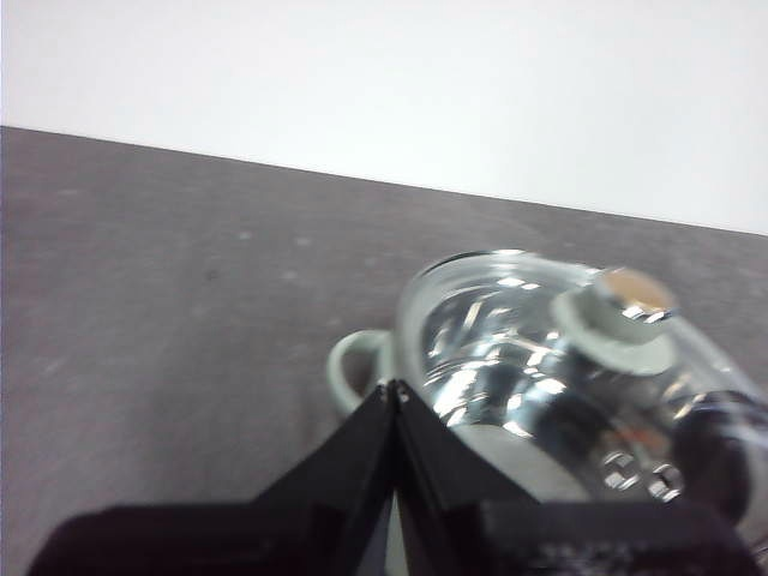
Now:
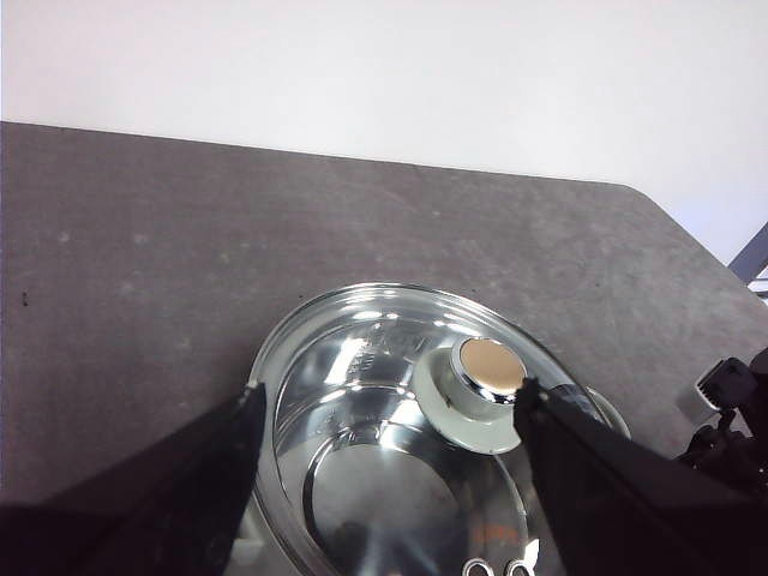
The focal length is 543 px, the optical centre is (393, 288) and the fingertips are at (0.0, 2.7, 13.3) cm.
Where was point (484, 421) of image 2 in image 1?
[629, 344]
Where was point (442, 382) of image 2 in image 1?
[584, 310]
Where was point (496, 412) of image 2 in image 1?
[641, 334]
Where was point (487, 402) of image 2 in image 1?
[633, 323]
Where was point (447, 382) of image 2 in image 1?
[589, 310]
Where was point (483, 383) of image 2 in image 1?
[629, 303]
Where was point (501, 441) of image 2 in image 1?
[646, 362]
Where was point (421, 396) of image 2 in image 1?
[564, 323]
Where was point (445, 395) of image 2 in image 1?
[588, 320]
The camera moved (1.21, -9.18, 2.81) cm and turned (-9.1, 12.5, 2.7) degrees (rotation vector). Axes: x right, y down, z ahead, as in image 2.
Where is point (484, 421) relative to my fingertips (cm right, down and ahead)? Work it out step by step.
Match in image 1: (629, 344)
Lens distortion: small
Without the rotation = (629, 344) rotated by (9.1, -12.5, -2.7) degrees = (498, 249)
Shift in y = 249 - 421 = -172 px
Pixels from centre = 249 - 288 = -39 px
Depth = (focal length * move down - pixels from centre * move ahead) / shift = (543 * (-9.18) - (-39) * 2.81) / (-172) = (-4984.74 - (-109.59)) / (-172) = -4875.15 / (-172) = 28.3 cm
Right of the camera = (x - centre x) * depth / focal length = (484 - 393) * 28.3 / 543 = 4.7 cm
Down from the camera = (y - centre y) * depth / focal length = (421 - 288) * 28.3 / 543 = 6.9 cm
From the fingertips = (right, down, depth) - fingertips = (4.7, 6.9, 28.3) - (0.0, 2.7, 13.3) = (4.7, 4.2, 15.0) cm
Would the fingertips close on that exact spot? no
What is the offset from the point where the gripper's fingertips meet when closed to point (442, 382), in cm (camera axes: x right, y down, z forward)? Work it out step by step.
Match in image 1: (584, 310)
Lens distortion: small
Without the rotation = (584, 310) rotated by (9.1, -12.5, -2.7) degrees = (458, 218)
Shift in y = 218 - 382 = -164 px
Pixels from centre = 218 - 288 = -70 px
Depth = (focal length * move down - pixels from centre * move ahead) / shift = (543 * (-9.18) - (-70) * 2.81) / (-164) = (-4984.74 - (-196.7)) / (-164) = -4788.04 / (-164) = 29.2 cm
Right of the camera = (x - centre x) * depth / focal length = (442 - 393) * 29.2 / 543 = 2.6 cm
Down from the camera = (y - centre y) * depth / focal length = (382 - 288) * 29.2 / 543 = 5.1 cm
From the fingertips = (right, down, depth) - fingertips = (2.6, 5.1, 29.2) - (0.0, 2.7, 13.3) = (2.6, 2.4, 15.9) cm
Would the fingertips close on that exact spot? no
